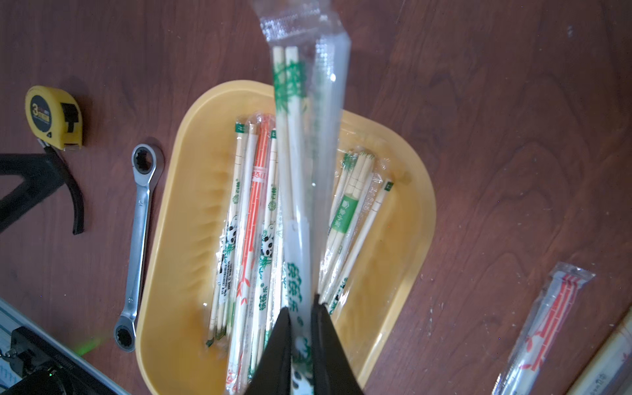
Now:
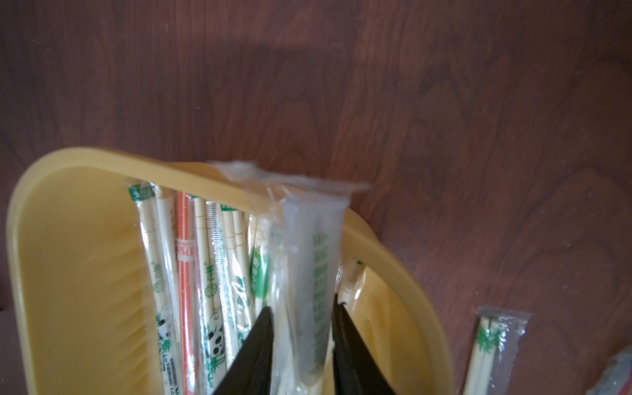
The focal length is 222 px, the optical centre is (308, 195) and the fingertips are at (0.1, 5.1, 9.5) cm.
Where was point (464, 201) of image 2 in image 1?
[454, 159]
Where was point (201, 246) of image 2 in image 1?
[270, 173]
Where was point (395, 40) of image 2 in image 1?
[417, 53]
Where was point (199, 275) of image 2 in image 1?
[266, 193]
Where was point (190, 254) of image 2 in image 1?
[262, 178]
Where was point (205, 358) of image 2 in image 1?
[260, 255]
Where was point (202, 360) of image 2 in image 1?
[258, 256]
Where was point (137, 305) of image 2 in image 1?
[212, 218]
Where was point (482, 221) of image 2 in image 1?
[466, 174]
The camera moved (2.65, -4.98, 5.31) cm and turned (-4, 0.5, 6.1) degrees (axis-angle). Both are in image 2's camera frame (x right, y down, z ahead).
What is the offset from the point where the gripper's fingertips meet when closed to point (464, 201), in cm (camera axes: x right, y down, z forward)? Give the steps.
Match in image 1: (454, 159)
Lens distortion: small
Corrected for the turn = (454, 159) rotated by (4, -0.5, -6.1) degrees = (448, 128)
Shift in y = 128 - 201 = -73 px
Pixels from centre = 128 - 195 = -67 px
Depth = (focal length * move down - pixels from centre * move ahead) / shift = (222 * (-4.98) - (-67) * 5.31) / (-73) = (-1105.56 - (-355.77)) / (-73) = -749.79 / (-73) = 10.3 cm
Right of the camera = (x - centre x) * depth / focal length = (464 - 308) * 10.3 / 222 = 7.2 cm
Down from the camera = (y - centre y) * depth / focal length = (201 - 195) * 10.3 / 222 = 0.3 cm
Offset = (right, down, depth) - fingertips = (7.2, 0.3, 10.3) - (0.1, 5.1, 9.5) = (7.1, -4.8, 0.8) cm
Between the fingers? no
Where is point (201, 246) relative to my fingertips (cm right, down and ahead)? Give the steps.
Match in image 1: (270, 173)
Lens distortion: small
Corrected for the turn = (270, 173) rotated by (4, -0.5, -6.1) degrees = (265, 162)
Shift in y = 162 - 246 = -84 px
Pixels from centre = 162 - 195 = -33 px
Depth = (focal length * move down - pixels from centre * move ahead) / shift = (222 * (-4.98) - (-33) * 5.31) / (-84) = (-1105.56 - (-175.23)) / (-84) = -930.33 / (-84) = 11.1 cm
Right of the camera ≈ -5.3 cm
Down from the camera ≈ 2.4 cm
Offset = (right, down, depth) - fingertips = (-5.3, 2.4, 11.1) - (0.1, 5.1, 9.5) = (-5.4, -2.7, 1.6) cm
Between the fingers? no
